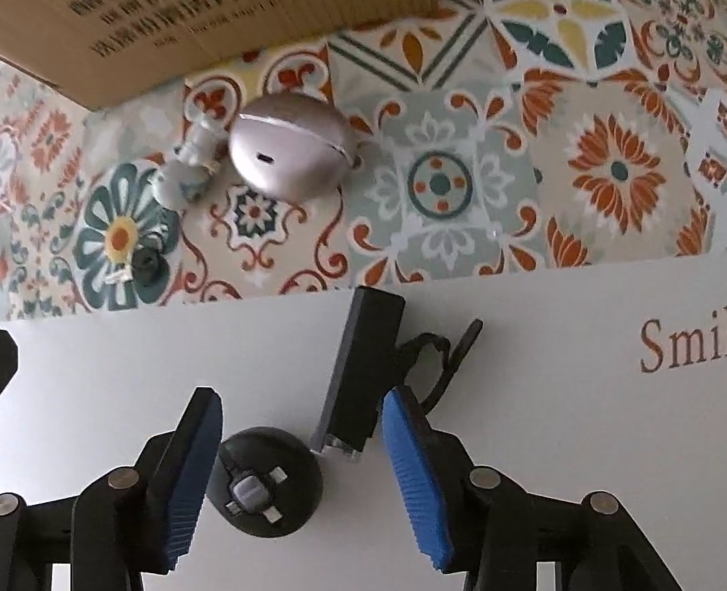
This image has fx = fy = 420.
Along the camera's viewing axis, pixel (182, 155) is 0.192 m out.
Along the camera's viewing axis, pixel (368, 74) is 0.198 m out.
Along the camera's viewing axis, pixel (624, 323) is 0.167 m out.
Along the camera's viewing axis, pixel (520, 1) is 0.183 m out.
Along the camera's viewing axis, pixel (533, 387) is 0.175 m out.
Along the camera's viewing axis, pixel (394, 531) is 0.182 m out.
